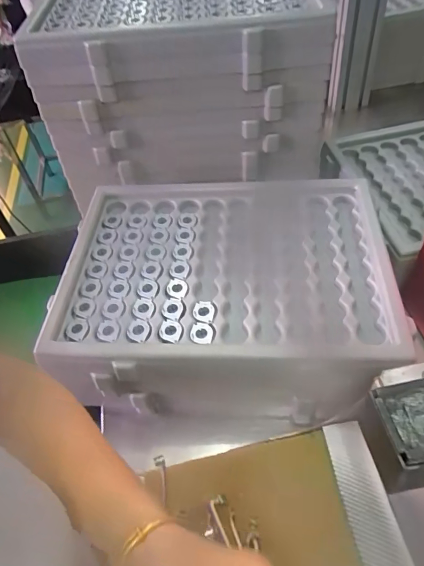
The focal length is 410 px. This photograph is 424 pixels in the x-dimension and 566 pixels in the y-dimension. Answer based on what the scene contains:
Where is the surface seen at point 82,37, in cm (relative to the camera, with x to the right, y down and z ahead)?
(-15.7, -29.9, 49.5)

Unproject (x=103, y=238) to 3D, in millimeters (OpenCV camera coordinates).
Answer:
(-147, -61, 561)

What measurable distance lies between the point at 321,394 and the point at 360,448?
0.062 meters

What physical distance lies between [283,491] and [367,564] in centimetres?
9.0

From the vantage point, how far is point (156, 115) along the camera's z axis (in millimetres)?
582

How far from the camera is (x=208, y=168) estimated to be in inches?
25.88

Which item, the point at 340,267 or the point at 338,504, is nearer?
the point at 338,504

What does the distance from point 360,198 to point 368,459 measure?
0.336 meters

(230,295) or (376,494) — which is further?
(230,295)

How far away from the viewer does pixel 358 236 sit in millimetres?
538

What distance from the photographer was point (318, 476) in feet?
1.343

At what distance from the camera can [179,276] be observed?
510mm

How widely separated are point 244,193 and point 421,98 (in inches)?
29.77

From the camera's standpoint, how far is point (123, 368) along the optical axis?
431 millimetres

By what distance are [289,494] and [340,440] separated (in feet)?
0.240

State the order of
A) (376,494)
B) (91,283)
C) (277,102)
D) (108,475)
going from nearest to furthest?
(108,475) < (376,494) < (91,283) < (277,102)

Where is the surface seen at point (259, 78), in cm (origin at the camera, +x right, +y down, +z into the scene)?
(6.2, -26.7, 53.1)

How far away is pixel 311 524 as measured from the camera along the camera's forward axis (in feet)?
1.282

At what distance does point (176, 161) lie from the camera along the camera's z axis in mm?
645

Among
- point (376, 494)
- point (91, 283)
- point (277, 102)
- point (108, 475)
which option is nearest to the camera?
point (108, 475)

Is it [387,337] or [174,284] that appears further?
[174,284]

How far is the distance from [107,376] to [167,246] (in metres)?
0.182

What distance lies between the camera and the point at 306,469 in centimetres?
41.3
